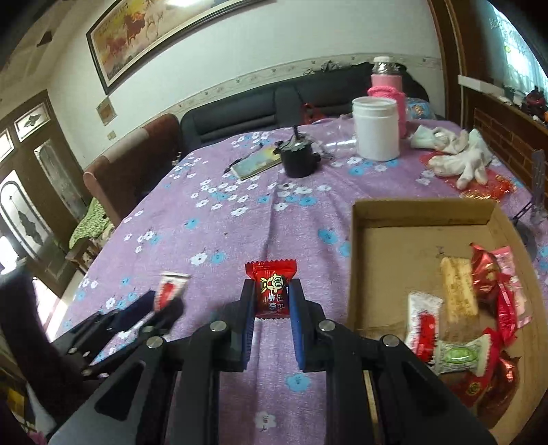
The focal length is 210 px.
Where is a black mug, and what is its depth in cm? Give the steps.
Position in the image: (300, 159)
Opposite edges: (280, 162), (312, 144)
Span in the image = √((312 - 280)² + (162 - 144)²) = 37 px
True span ≈ 6.2 cm
Distance from the camera = focal length × true span / span in the image = 210 × 6.2 / 37 = 35.2 cm
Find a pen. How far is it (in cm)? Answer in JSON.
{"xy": [234, 163], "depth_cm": 47.1}
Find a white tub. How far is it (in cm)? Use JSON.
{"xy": [376, 128], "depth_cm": 28.9}
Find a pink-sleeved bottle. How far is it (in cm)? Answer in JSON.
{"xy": [387, 89], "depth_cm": 30.2}
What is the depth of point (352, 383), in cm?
4.8
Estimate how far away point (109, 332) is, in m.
0.129
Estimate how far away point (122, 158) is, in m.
1.097
